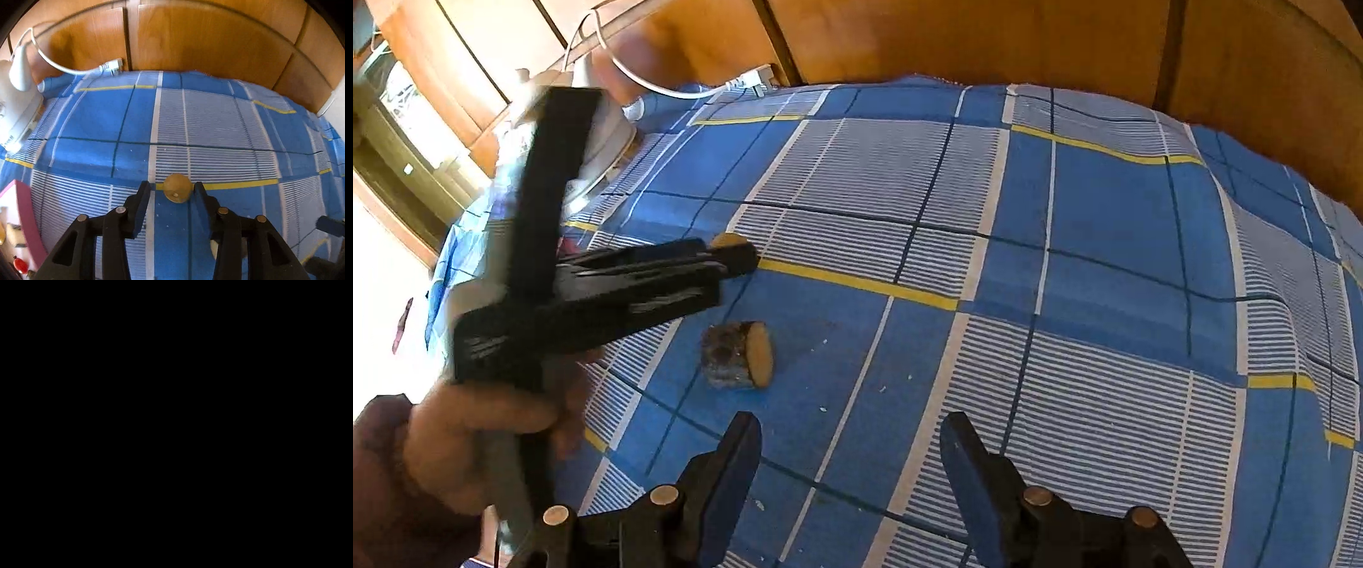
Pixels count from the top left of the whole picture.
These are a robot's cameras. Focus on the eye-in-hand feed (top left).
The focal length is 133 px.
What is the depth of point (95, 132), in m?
0.145
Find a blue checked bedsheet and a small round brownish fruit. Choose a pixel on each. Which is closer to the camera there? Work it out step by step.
Blue checked bedsheet: at (96, 120), depth ≈ 15.4 cm
Small round brownish fruit: at (177, 190), depth ≈ 10.6 cm
Comparison: 10.6 < 15.4
Closer: small round brownish fruit
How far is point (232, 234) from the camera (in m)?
0.054
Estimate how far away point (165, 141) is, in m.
0.150
